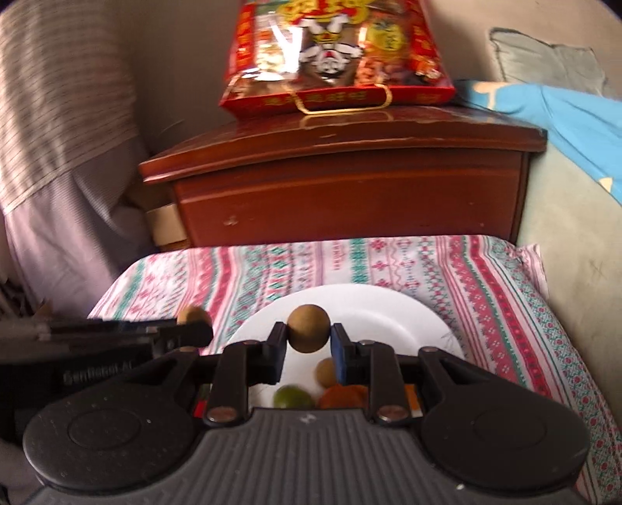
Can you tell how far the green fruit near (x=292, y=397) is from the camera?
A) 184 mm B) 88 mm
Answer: A) 184 mm
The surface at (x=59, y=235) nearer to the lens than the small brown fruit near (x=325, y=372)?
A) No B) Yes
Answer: A) No
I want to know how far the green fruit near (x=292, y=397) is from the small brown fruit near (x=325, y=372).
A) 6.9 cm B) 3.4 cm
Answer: B) 3.4 cm
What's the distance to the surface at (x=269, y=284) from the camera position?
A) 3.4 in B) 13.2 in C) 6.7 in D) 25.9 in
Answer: B) 13.2 in
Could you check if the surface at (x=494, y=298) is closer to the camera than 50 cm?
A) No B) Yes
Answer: B) Yes
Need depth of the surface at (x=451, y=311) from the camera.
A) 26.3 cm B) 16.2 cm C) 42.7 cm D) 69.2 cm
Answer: A) 26.3 cm
